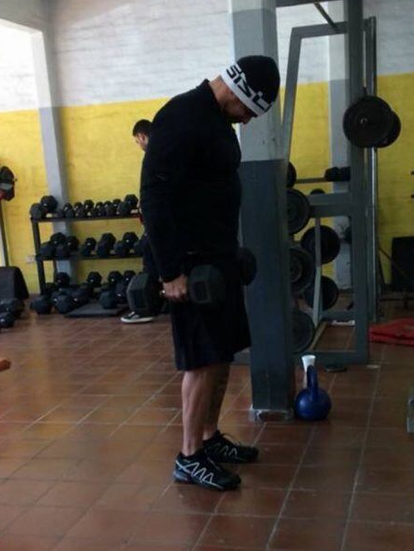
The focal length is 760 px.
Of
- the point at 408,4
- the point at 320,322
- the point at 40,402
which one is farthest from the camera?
the point at 408,4

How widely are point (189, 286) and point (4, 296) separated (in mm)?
4698

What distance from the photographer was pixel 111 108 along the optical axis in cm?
681

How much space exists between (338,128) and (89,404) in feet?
11.6

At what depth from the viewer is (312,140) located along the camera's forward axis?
6368mm

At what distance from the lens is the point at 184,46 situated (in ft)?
21.4

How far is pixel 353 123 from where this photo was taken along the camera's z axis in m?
3.84

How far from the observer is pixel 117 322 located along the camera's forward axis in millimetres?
5822

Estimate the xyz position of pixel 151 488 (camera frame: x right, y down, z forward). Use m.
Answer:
(-0.19, 0.74, 2.58)

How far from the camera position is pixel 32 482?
2728mm

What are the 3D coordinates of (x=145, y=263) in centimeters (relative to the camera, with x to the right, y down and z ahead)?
(-21, -4, 254)

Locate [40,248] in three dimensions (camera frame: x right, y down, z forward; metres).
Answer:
(-1.44, -0.23, 6.60)

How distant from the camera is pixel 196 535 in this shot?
2.21 metres

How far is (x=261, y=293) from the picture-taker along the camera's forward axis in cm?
318

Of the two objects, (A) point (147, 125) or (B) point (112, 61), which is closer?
(A) point (147, 125)

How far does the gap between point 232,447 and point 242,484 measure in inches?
9.0

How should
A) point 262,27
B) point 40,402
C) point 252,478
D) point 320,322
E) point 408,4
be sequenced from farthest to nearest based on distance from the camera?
point 408,4, point 320,322, point 40,402, point 262,27, point 252,478

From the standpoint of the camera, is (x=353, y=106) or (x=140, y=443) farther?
(x=353, y=106)

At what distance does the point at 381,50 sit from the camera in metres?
6.18

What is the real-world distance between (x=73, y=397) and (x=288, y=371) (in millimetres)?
1208

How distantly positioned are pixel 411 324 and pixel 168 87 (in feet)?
10.4

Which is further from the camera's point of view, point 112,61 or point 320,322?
point 112,61

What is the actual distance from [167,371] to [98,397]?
530 mm
